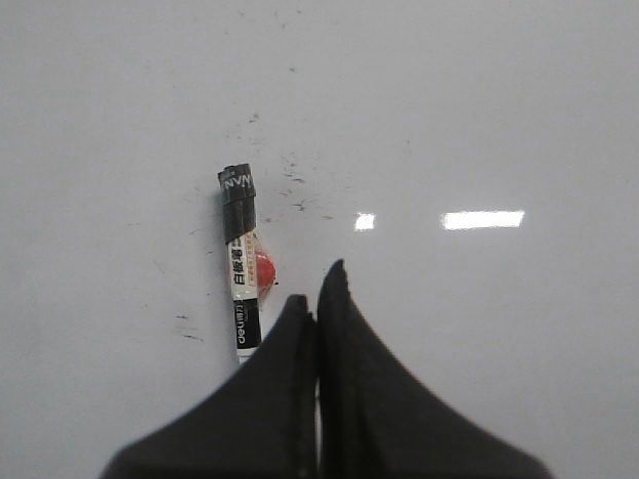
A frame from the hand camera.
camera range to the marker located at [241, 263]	29.6 cm.
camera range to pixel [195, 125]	32.5 cm.
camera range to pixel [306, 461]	6.2 cm.
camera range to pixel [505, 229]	32.3 cm.
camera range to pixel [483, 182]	32.3 cm.
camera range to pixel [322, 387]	10.3 cm.
